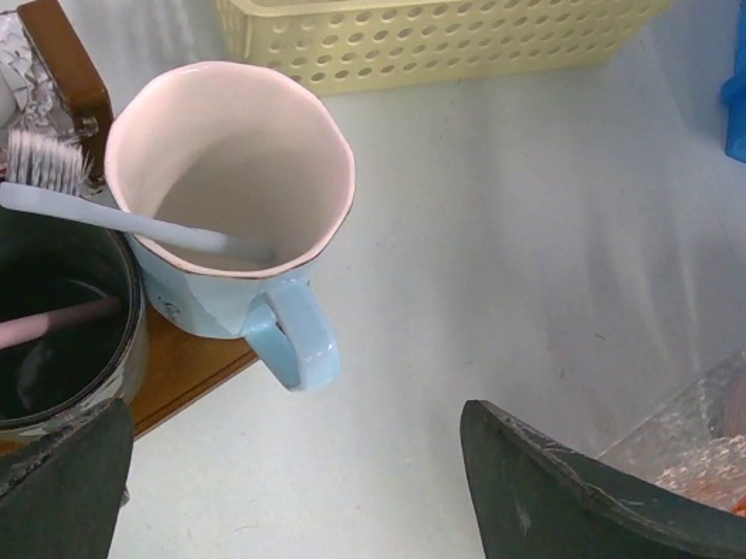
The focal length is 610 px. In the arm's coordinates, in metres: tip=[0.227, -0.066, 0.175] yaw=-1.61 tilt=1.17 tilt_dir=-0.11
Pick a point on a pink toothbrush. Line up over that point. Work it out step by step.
Pink toothbrush: pixel (6, 334)
Where the gripper would land: (246, 474)
Gap right in the picture ≈ -0.095 m
Gap up in the picture ≈ 0.043 m
Picture right, in the arm's axes = (cos(yaw), sin(yaw)) = (cos(-1.61), sin(-1.61)) = (-0.039, -0.999)
Picture up, in the arm's axes = (-sin(yaw), cos(yaw)) = (0.999, -0.039)
Move = gap right × picture right + gap up × picture up = -0.095 × (-0.039, -0.999) + 0.043 × (0.999, -0.039) = (0.047, 0.093) m
Target = tip + move = (0.227, -0.066) + (0.047, 0.093) = (0.274, 0.027) m
Distance to move = √(0.047² + 0.093²) = 0.104 m
Lined up before moving (within 0.02 m)? 0.104 ≥ 0.02, so no
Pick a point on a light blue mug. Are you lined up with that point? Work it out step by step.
Light blue mug: pixel (227, 159)
Where the gripper would land: (246, 474)
Gap right in the picture ≈ -0.017 m
Gap up in the picture ≈ 0.120 m
Picture right, in the arm's axes = (cos(yaw), sin(yaw)) = (cos(-1.61), sin(-1.61)) = (-0.039, -0.999)
Picture up, in the arm's axes = (-sin(yaw), cos(yaw)) = (0.999, -0.039)
Move = gap right × picture right + gap up × picture up = -0.017 × (-0.039, -0.999) + 0.120 × (0.999, -0.039) = (0.121, 0.012) m
Target = tip + move = (0.227, -0.066) + (0.121, 0.012) = (0.348, -0.054) m
Distance to move = √(0.121² + 0.012²) = 0.122 m
Lined up (within 0.02 m)? 0.122 ≥ 0.02, so no
